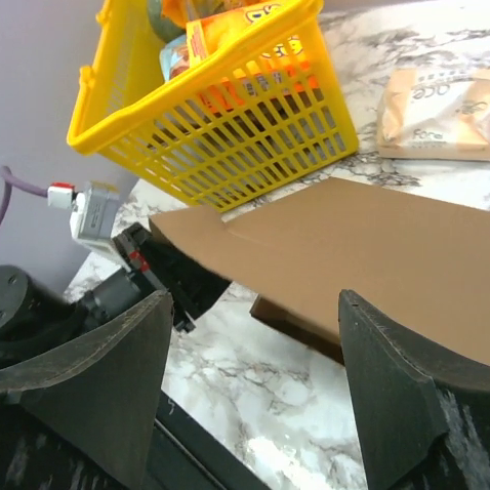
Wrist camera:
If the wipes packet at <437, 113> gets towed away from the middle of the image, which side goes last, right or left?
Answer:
left
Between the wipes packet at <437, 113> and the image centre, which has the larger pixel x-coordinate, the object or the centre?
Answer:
the object
